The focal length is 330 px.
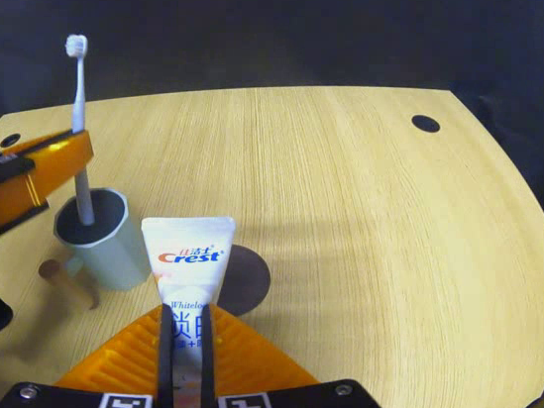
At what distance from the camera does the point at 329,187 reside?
40.8 cm

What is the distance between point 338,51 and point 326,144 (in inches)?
8.42

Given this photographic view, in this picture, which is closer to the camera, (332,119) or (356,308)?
(356,308)

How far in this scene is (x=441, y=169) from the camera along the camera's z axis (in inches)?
17.33

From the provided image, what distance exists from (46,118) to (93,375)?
697 mm

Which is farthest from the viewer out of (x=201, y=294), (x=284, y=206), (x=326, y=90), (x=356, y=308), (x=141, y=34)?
(x=326, y=90)

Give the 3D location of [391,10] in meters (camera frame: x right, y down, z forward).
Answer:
(0.239, -0.356, 0.428)

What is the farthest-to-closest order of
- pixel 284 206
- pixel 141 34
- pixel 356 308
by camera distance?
pixel 141 34
pixel 284 206
pixel 356 308

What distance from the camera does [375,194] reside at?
40.1 cm

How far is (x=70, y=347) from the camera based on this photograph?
23.8 cm

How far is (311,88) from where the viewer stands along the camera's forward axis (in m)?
0.583

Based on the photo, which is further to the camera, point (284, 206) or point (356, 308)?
point (284, 206)

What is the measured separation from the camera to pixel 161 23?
460 millimetres

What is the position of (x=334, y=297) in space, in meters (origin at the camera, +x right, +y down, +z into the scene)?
(0.066, 0.103, 0.300)

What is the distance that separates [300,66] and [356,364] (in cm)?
54.0

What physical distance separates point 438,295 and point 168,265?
28.3 centimetres

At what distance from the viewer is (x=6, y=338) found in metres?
0.230

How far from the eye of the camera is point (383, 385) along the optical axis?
9.41 inches

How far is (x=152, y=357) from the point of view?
98 mm

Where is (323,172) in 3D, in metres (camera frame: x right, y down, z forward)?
(0.071, -0.046, 0.429)

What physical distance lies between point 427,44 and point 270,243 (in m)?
0.501

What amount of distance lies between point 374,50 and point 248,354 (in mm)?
582
